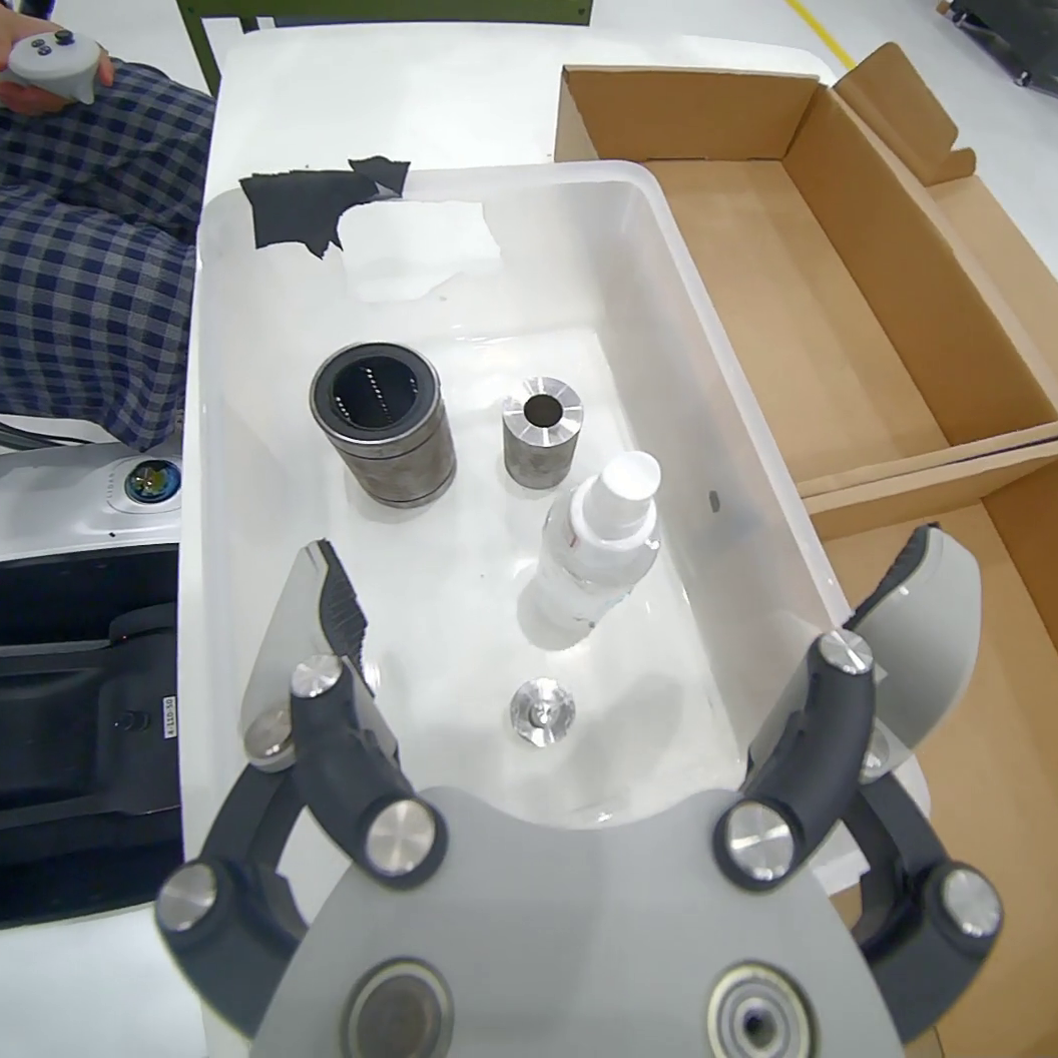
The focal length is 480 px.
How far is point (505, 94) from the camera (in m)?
0.383
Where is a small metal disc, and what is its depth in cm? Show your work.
Location: (540, 709)
Edge pixels: (518, 688), (565, 736)
Apparent size = √((565 - 518)² + (736 - 688)²) = 67 px
Actual size ≈ 3.1 cm
Depth = focal length · actual size / apparent size = 480 · 3.1 / 67 = 22.2 cm
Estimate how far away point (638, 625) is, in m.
0.245
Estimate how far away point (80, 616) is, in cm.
46.7
